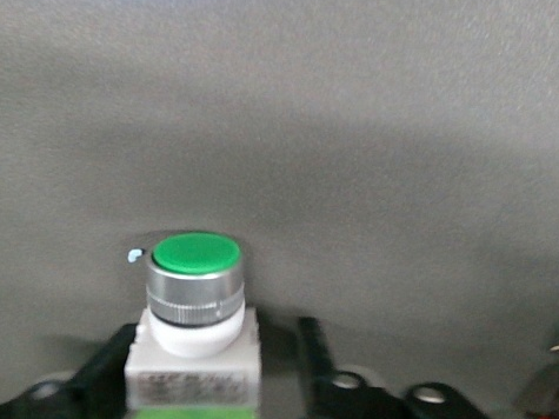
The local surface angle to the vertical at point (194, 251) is 2°.
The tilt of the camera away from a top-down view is 21°.
